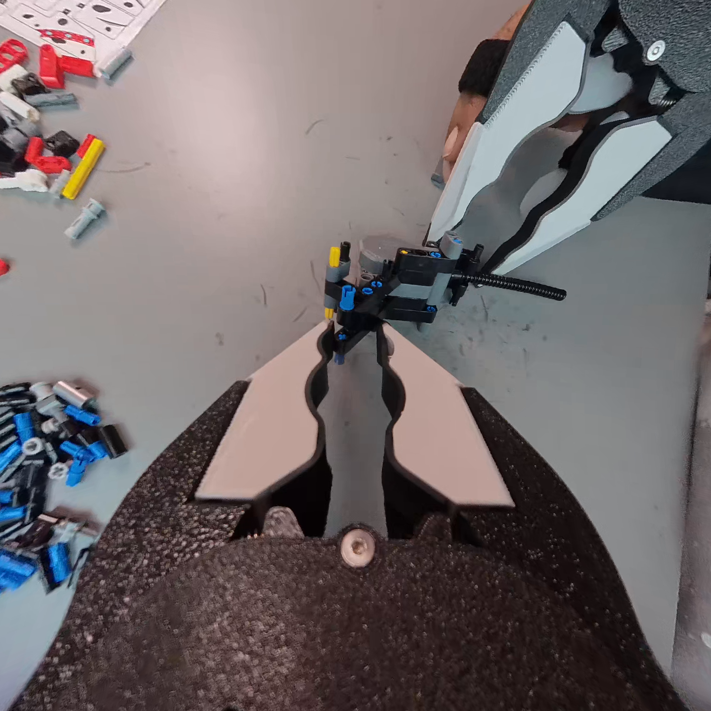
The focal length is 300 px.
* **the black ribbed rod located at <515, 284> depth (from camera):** 0.186 metres
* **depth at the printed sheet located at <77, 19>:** 0.187 metres
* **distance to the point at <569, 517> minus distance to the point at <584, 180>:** -0.088 metres
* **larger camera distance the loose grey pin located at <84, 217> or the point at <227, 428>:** the loose grey pin located at <84, 217>
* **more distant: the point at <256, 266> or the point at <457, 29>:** the point at <457, 29>
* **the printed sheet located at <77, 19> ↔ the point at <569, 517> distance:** 0.351 metres
